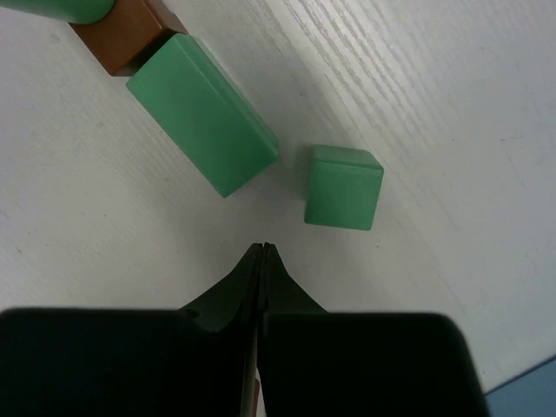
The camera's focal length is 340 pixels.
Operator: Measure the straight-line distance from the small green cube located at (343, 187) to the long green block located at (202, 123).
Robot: 0.063 metres.
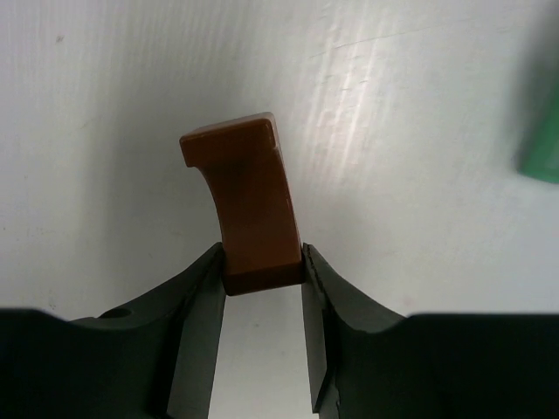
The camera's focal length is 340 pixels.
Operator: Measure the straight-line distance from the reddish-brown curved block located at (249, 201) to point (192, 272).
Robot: 0.033 metres.
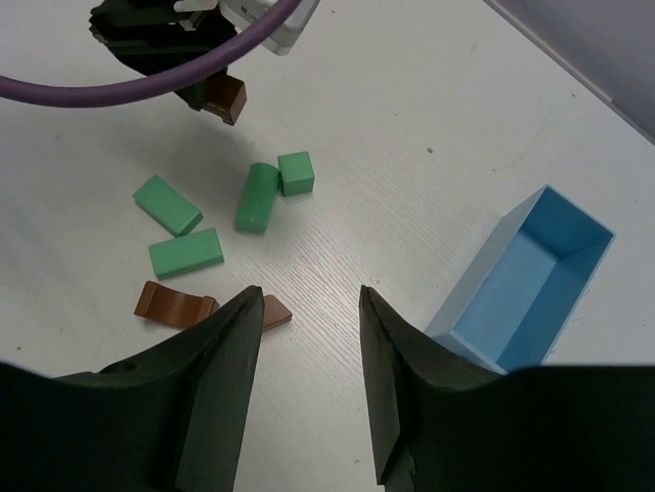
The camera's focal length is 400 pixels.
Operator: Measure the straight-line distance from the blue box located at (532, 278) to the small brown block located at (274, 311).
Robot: 0.259 metres.
